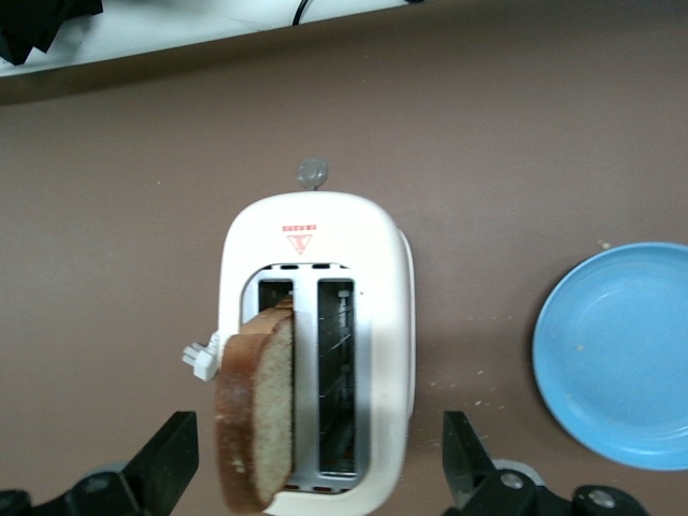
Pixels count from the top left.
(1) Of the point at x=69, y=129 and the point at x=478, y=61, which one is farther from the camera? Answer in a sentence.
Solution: Between the point at x=478, y=61 and the point at x=69, y=129, the greater distance from the camera belongs to the point at x=69, y=129.
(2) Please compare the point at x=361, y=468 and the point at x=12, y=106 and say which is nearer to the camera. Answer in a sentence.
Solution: Measured from the camera, the closer of the point at x=361, y=468 and the point at x=12, y=106 is the point at x=361, y=468.
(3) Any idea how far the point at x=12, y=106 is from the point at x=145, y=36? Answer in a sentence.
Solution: The vector from the point at x=12, y=106 to the point at x=145, y=36 has a length of 193 mm.
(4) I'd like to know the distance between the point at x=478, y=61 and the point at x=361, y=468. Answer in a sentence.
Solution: Measured point to point, the point at x=478, y=61 and the point at x=361, y=468 are 389 mm apart.
